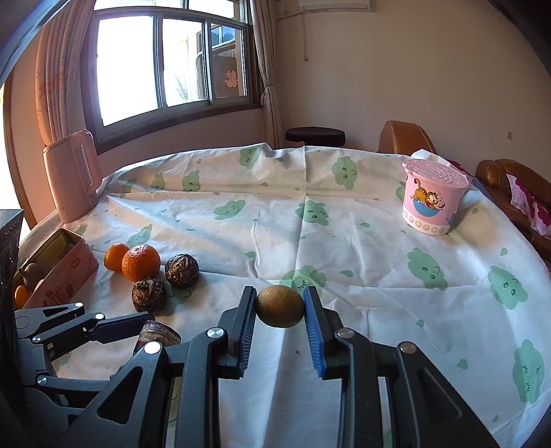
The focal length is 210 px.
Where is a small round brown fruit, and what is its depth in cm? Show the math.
Pixel: (280, 306)
Opposite edges: (280, 284), (280, 328)
Apparent size = 328 − 284 = 44 px
Actual size ≈ 2.4 cm
Distance from the camera = focal length × actual size / apparent size = 210 × 2.4 / 44 = 11.5 cm
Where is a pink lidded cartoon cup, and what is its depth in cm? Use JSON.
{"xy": [432, 196], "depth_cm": 21.2}
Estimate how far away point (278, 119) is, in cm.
210.3
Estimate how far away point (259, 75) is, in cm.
180.1
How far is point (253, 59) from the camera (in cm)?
166.5
